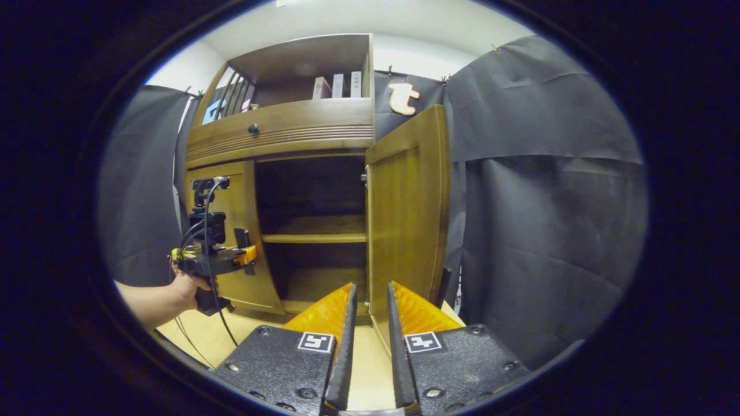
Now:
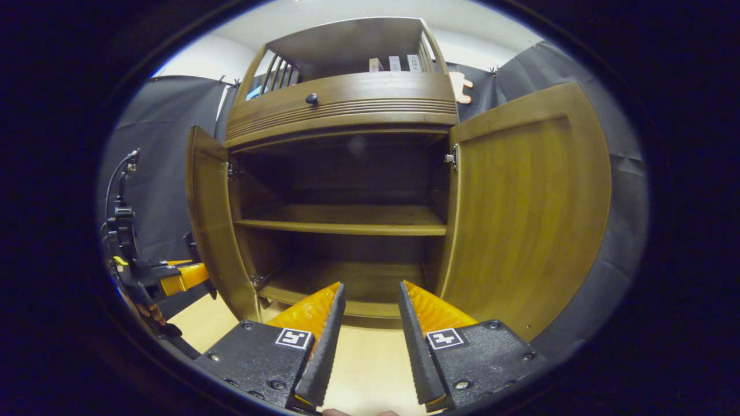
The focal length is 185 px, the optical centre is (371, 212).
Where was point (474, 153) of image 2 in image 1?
[376, 175]
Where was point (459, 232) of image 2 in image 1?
[373, 239]
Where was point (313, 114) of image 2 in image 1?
[254, 142]
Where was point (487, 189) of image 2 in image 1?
[383, 204]
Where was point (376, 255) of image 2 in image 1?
[322, 261]
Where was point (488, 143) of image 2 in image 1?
[383, 167]
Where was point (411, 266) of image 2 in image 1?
[354, 270]
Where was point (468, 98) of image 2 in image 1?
[412, 109]
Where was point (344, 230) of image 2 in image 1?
[282, 239]
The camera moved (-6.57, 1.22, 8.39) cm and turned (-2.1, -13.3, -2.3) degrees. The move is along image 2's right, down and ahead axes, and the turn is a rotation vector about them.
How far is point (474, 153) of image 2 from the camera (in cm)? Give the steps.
Same point in image 1: (376, 175)
Lens distortion: too large to triangulate
Depth ≈ 23.5 cm
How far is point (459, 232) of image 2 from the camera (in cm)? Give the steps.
Same point in image 1: (373, 239)
Lens distortion: too large to triangulate
Depth ≈ 30.9 cm
